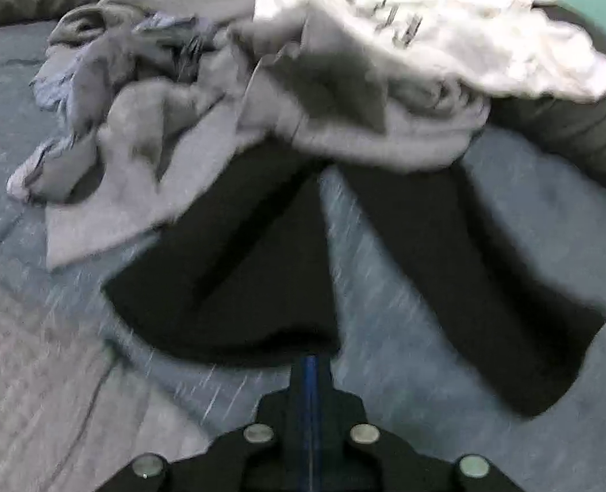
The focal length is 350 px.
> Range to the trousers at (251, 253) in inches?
6.7 inches.
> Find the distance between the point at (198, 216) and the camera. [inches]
6.9 inches.
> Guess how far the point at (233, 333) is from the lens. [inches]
5.6 inches.
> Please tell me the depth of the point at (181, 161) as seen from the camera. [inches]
8.0 inches.
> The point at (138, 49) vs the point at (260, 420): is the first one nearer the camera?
No.
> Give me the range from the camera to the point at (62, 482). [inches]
3.7 inches.
